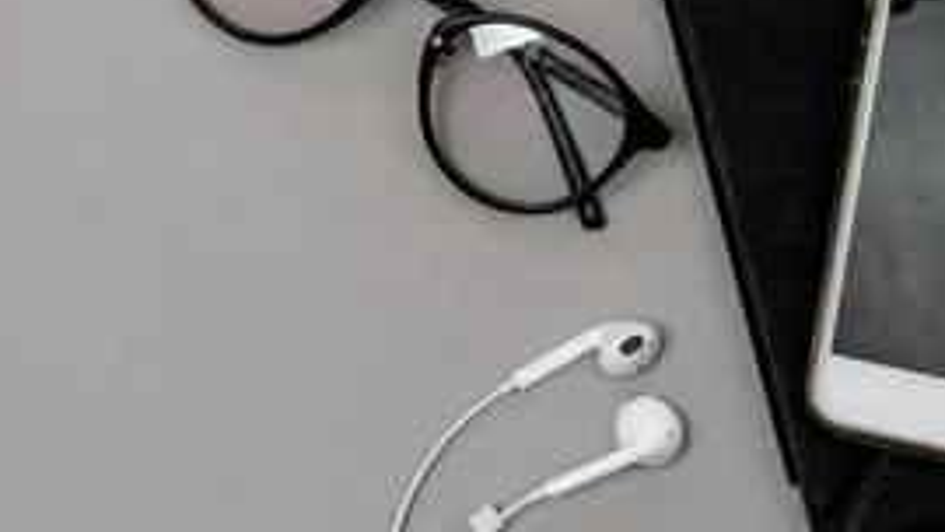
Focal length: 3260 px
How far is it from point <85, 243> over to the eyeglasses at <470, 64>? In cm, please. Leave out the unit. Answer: 11
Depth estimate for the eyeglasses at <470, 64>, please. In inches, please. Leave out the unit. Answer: 32
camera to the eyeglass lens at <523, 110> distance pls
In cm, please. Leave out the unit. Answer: 82
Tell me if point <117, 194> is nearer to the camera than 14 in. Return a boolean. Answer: false
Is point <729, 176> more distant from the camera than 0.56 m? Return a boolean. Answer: true
